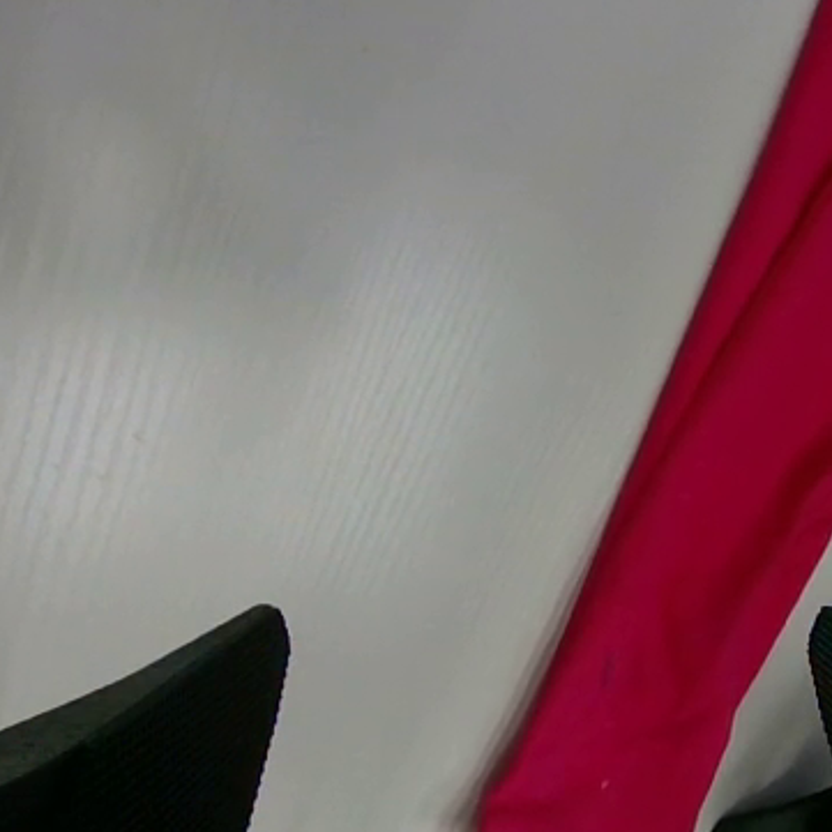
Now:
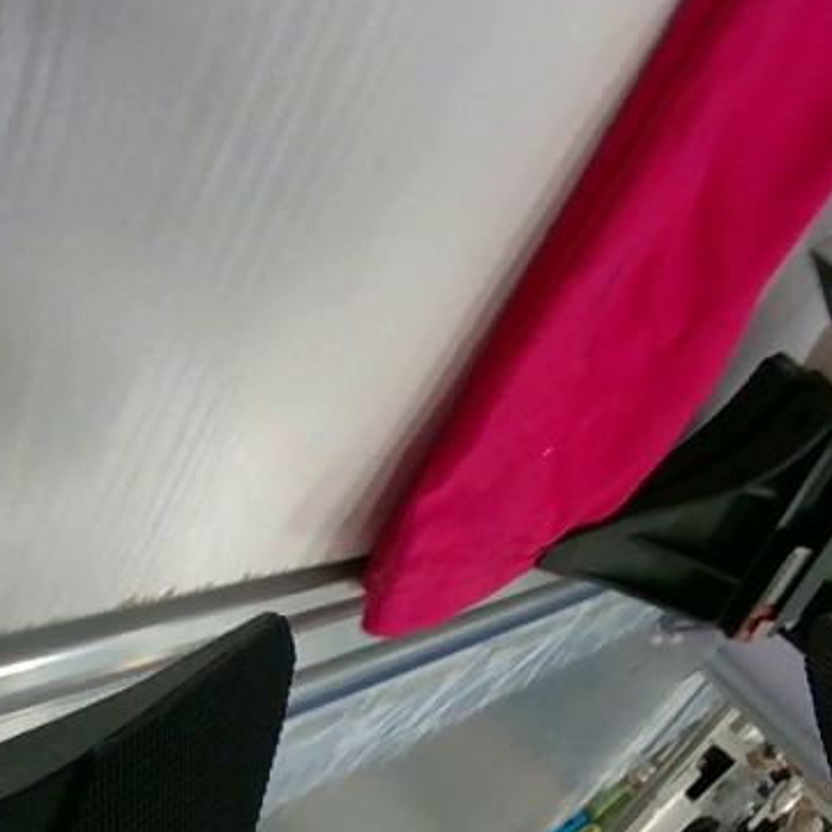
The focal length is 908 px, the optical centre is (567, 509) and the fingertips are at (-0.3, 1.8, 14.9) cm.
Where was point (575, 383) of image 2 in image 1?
[609, 734]
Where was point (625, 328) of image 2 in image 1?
[633, 700]
